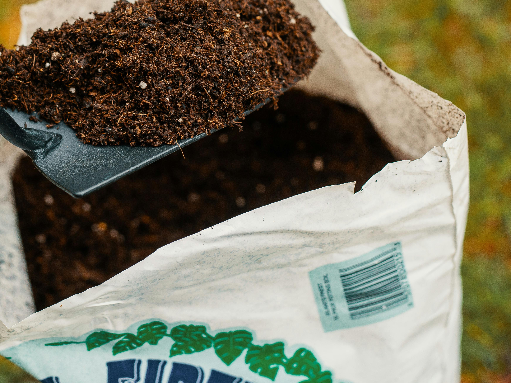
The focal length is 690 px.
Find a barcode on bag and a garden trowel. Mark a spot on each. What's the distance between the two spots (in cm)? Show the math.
Barcode on bag: pixel (362, 288), depth ≈ 35.4 cm
Garden trowel: pixel (48, 150), depth ≈ 35.9 cm
Difference across the image ≈ 17.6 cm
Depth difference = 35.9 − 35.4 = 0.5 cm
Distance = √(difference across the image² + depth difference²) = √(17.6² + 0.5²) = 17.6 cm
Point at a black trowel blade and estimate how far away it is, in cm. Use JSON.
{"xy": [92, 159], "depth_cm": 35.4}
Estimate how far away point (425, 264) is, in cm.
36.1
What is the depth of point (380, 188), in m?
0.328
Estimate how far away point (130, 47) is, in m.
0.349
